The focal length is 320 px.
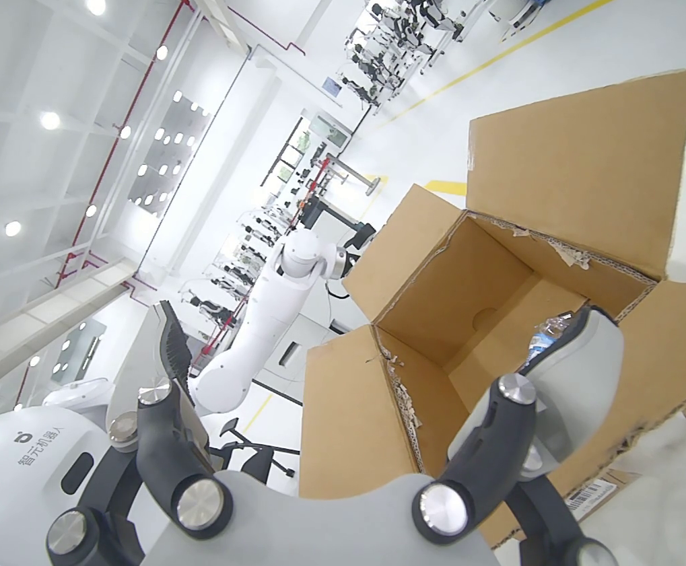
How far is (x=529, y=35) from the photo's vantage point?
8.164ft

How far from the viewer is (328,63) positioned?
4953 millimetres

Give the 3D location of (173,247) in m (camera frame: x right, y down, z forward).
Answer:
(-3.138, -0.587, 5.901)

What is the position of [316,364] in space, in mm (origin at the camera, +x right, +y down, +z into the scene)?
(-40, 128, 504)

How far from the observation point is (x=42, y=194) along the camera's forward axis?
150.33 inches

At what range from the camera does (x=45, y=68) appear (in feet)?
9.885

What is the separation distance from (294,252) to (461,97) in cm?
329.5

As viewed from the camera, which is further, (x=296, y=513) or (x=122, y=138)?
(x=122, y=138)

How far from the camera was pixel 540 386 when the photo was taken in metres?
0.083

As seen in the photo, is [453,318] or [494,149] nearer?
[494,149]

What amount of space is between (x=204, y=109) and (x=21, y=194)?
288.2 cm

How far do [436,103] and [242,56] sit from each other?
3.321m

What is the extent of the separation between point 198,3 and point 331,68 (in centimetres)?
211.2

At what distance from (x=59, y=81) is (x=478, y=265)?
15.984 feet

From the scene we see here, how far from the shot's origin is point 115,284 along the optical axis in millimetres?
5252

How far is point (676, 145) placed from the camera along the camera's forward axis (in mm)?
175

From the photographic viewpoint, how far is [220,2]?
3.972 m

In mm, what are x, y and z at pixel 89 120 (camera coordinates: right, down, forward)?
(-3311, -2087, 3920)

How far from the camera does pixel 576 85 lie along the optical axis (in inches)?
67.91

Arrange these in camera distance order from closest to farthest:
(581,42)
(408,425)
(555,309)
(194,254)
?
1. (408,425)
2. (555,309)
3. (581,42)
4. (194,254)

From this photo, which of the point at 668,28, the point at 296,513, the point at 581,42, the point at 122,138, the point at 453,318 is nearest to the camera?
the point at 296,513

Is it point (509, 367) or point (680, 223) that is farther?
point (509, 367)

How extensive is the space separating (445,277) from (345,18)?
570.1cm
